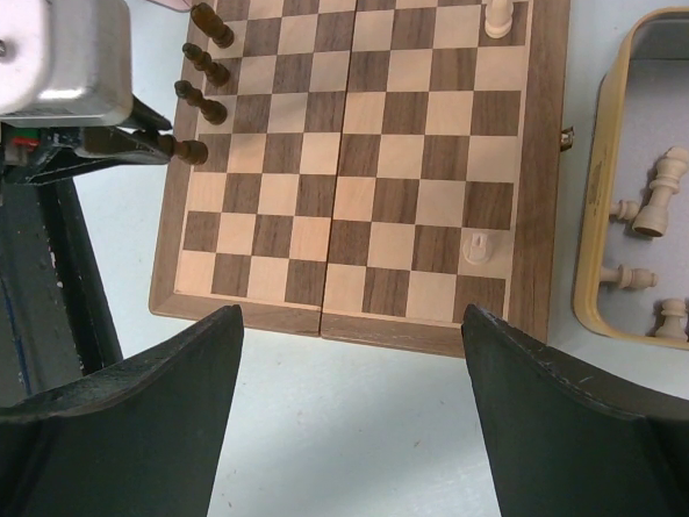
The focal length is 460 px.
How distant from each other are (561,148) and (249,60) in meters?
0.23

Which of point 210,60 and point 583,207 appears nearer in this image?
point 583,207

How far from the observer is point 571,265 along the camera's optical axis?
11.40 inches

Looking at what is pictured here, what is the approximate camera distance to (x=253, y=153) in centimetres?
33.8

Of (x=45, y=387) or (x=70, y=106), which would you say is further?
(x=45, y=387)

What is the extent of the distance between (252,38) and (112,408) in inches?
13.36

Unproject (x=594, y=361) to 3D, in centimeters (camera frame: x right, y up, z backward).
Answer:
(15.7, -6.5, -28.0)

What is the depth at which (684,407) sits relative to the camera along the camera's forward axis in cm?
6.7

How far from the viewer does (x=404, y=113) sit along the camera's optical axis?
0.31 metres

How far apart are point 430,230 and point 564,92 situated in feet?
0.43

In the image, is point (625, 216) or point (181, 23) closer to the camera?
point (625, 216)

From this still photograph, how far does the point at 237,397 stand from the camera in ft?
1.14

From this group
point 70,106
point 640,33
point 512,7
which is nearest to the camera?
point 70,106

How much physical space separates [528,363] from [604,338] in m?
0.23

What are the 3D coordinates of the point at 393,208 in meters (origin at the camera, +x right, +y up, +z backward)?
(0.033, 0.033, -0.303)

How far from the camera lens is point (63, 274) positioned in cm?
41.2

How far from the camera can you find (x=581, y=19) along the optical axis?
304 mm

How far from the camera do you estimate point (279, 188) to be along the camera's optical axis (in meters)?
0.33

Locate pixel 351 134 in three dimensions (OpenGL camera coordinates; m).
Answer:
(0.005, 0.086, -0.317)

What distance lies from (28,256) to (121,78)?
36.7cm

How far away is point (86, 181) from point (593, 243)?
41.2 cm

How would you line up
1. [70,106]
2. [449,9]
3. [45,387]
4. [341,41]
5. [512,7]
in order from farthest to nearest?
[45,387] > [341,41] > [449,9] > [512,7] > [70,106]

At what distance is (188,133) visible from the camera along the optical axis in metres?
0.36
